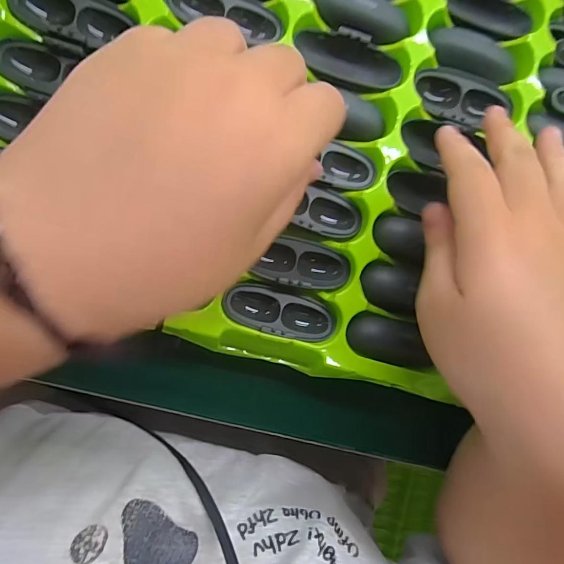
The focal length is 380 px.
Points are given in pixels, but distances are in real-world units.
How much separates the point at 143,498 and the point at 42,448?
0.067m

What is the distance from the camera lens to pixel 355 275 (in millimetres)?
228

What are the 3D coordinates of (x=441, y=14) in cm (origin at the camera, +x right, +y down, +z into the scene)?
(9.7, -16.2, 23.4)

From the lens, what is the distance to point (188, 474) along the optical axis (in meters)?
0.227

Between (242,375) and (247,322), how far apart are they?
91mm

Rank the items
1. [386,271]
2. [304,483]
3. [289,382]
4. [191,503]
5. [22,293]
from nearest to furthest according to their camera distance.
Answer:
[22,293] < [191,503] < [386,271] < [304,483] < [289,382]

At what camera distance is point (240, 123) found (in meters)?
0.110

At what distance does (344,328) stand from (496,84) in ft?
0.599

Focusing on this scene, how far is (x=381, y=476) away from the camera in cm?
42.4

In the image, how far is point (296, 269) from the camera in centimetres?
22.6

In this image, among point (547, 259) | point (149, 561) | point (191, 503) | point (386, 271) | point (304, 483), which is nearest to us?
point (547, 259)

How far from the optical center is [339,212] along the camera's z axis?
236 mm

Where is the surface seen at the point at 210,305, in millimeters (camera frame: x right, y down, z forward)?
(-40, 13, 215)

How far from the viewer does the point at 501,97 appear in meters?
0.241

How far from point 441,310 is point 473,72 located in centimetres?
17.0

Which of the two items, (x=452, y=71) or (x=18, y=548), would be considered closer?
(x=18, y=548)

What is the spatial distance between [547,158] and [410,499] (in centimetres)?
32.1

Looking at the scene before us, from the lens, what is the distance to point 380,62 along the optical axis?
9.39 inches

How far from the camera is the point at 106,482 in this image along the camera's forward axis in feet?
0.675

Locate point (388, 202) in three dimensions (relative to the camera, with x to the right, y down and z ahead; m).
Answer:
(0.063, -0.047, 0.227)

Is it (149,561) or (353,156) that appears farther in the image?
(353,156)

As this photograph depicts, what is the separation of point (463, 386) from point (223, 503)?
0.485 ft

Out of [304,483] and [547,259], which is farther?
[304,483]
